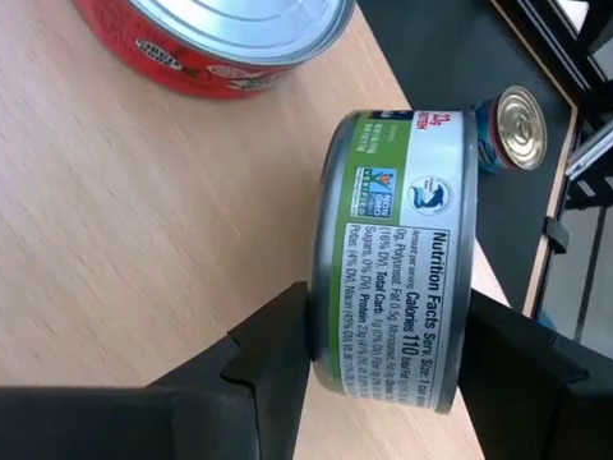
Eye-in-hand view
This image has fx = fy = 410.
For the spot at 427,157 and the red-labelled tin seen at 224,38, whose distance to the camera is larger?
The red-labelled tin seen at 224,38.
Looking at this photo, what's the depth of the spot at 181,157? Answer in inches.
5.4 in.
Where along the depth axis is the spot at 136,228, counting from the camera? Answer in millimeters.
128 mm.
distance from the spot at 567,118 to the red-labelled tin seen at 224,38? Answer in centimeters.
59.6 cm.
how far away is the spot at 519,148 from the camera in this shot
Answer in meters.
0.416 m.
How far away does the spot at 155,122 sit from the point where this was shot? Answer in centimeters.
13.3 cm.
